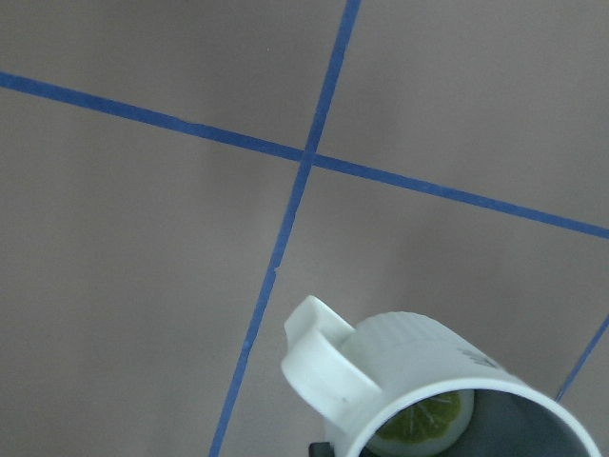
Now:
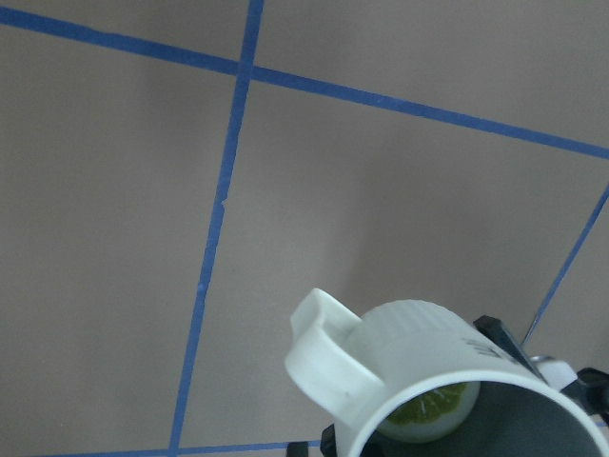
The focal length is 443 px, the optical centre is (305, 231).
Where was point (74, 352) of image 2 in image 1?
[125, 397]
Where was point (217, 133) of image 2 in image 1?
[277, 210]
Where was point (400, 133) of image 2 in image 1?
[441, 216]
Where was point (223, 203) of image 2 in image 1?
[275, 270]
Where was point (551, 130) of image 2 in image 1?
[583, 219]
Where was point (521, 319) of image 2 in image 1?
[546, 392]
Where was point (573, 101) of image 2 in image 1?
[605, 193]
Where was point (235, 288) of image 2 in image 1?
[277, 347]
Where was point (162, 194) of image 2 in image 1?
[222, 260]
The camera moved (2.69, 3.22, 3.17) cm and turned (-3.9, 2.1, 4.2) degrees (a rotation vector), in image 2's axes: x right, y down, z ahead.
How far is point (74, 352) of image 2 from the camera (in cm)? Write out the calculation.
Match in image 1: (125, 397)
Lens distortion: small
Corrected for the turn = (125, 397) rotated by (3.9, -2.1, -4.2) degrees = (122, 379)
Parallax in x = 122 - 74 = 48 px
Pixels from centre = 122 - 305 = -183 px
Depth = (focal length * move right - pixels from centre * move ahead) / parallax = (443 * 2.69 - (-183) * 3.17) / 48 = (1191.67 - (-580.11)) / 48 = 1771.78 / 48 = 36.9 cm
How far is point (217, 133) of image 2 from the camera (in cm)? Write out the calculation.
Match in image 1: (277, 210)
Lens distortion: small
Corrected for the turn = (277, 210) rotated by (3.9, -2.1, -4.2) degrees = (258, 182)
Parallax in y = 182 - 133 = 49 px
Pixels from centre = 182 - 231 = -49 px
Depth = (focal length * move down - pixels from centre * move ahead) / parallax = (443 * 3.22 - (-49) * 3.17) / 49 = (1426.46 - (-155.33)) / 49 = 1581.79 / 49 = 32.3 cm
